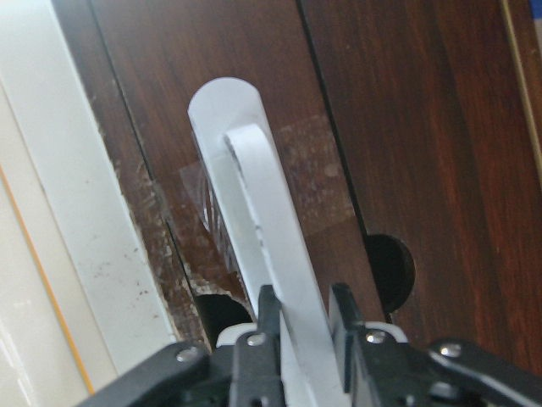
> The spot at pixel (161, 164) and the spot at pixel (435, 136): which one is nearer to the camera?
the spot at pixel (161, 164)
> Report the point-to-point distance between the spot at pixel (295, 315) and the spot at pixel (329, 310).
17 millimetres
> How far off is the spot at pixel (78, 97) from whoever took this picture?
154 millimetres
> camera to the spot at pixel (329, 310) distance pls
148 millimetres
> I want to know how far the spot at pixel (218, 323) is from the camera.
168 millimetres
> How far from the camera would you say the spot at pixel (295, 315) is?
138 millimetres
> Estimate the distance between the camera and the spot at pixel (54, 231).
157 millimetres
